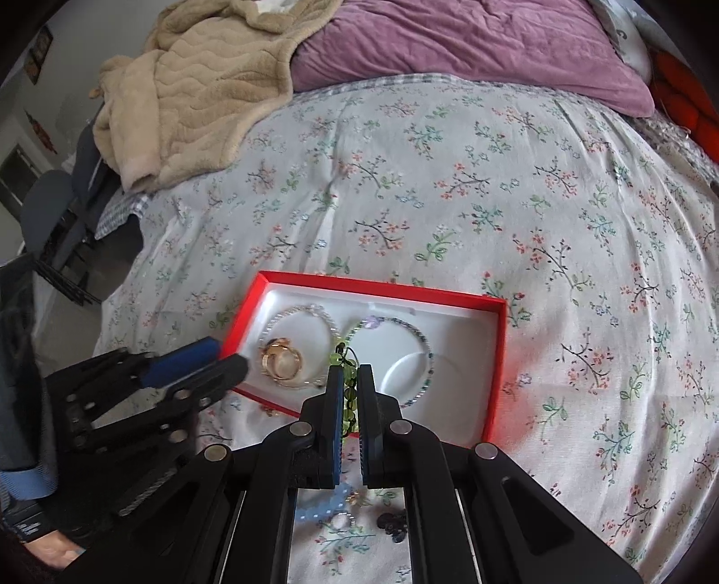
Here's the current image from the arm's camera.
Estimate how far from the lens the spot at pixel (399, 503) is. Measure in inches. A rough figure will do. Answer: Looks like 6 inches.
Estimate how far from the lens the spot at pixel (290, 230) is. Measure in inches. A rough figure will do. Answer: Looks like 11 inches.
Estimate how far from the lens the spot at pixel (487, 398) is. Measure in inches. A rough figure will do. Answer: Looks like 5 inches.
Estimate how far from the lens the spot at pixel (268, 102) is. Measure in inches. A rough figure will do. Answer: Looks like 16 inches.
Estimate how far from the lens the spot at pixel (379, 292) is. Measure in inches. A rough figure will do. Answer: Looks like 7 inches.
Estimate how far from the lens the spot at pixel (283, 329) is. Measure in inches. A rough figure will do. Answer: Looks like 8 inches.
